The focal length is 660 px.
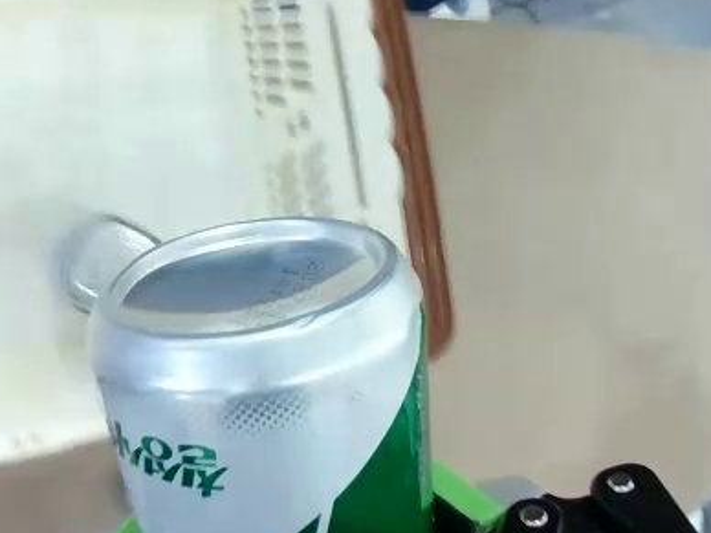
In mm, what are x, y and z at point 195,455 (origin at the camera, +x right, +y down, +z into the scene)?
(-22, 27, 89)

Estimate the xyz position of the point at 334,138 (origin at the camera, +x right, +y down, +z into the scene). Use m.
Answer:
(-0.011, -0.071, 0.363)

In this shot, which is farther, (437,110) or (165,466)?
(437,110)

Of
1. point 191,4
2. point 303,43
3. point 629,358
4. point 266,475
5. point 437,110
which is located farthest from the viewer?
point 629,358

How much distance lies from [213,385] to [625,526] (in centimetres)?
7.0

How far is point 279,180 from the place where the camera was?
1.414ft

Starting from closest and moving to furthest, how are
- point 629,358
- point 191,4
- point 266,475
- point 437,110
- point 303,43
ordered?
point 266,475, point 303,43, point 191,4, point 437,110, point 629,358

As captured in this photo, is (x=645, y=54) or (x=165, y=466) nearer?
(x=165, y=466)

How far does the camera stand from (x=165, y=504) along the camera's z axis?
0.096 m

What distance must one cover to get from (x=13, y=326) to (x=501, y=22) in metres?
0.501

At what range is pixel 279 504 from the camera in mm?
92

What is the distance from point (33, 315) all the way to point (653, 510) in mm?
392

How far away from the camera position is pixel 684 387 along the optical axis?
2.473 feet

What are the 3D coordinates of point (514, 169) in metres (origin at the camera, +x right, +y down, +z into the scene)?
(0.149, -0.090, 0.603)

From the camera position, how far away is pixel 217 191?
17.82 inches

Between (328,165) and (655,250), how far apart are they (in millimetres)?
501

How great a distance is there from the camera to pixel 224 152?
1.492 feet

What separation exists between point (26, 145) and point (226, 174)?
0.461 ft

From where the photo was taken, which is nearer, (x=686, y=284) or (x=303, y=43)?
(x=303, y=43)

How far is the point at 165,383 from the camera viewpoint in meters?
0.087

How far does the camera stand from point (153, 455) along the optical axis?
0.093 metres

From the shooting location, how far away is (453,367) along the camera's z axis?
57.1cm

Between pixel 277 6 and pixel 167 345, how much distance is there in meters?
0.354
